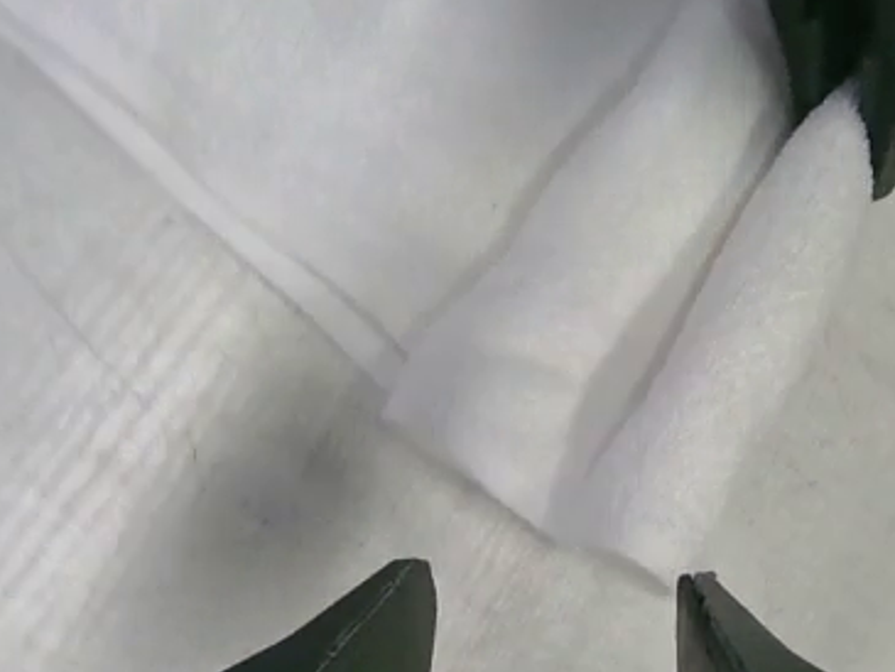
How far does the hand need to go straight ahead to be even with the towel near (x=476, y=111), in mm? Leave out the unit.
164
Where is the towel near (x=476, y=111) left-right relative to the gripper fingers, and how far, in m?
0.027 to the left
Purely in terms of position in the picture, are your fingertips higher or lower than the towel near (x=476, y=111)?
lower
